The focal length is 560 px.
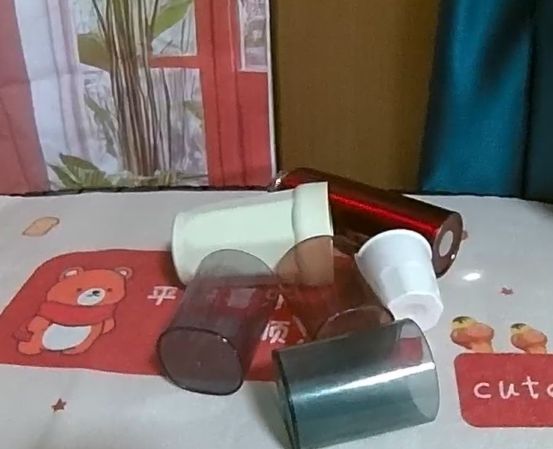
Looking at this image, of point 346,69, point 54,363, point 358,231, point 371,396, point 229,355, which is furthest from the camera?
point 346,69

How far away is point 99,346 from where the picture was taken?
42.5 cm

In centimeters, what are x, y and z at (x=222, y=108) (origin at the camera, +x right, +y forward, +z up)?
(-8.3, 84.5, 17.9)

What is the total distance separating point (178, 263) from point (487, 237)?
0.308 meters

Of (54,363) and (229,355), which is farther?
(54,363)

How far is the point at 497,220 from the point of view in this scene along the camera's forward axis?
22.81 inches

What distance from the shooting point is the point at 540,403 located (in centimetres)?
34.0

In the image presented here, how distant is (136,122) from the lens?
0.850 meters

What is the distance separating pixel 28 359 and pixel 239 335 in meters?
0.190

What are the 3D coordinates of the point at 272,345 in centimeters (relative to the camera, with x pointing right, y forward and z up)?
(-0.3, 41.6, -9.1)

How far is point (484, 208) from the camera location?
0.604m

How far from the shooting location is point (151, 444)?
1.096 ft

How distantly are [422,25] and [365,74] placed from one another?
0.113 m

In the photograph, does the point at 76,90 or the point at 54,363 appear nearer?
the point at 54,363

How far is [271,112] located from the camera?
33.67 inches

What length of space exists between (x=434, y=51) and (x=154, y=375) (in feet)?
1.432

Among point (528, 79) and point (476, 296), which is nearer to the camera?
point (476, 296)

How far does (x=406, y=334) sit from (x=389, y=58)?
1.433 ft

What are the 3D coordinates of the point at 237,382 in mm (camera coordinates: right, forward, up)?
(-27, 360, -104)

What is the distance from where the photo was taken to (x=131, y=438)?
340 millimetres

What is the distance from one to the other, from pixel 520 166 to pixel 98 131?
0.617 m

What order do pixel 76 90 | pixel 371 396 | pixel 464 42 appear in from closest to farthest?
pixel 371 396
pixel 464 42
pixel 76 90

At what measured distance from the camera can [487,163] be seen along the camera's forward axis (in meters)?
0.625
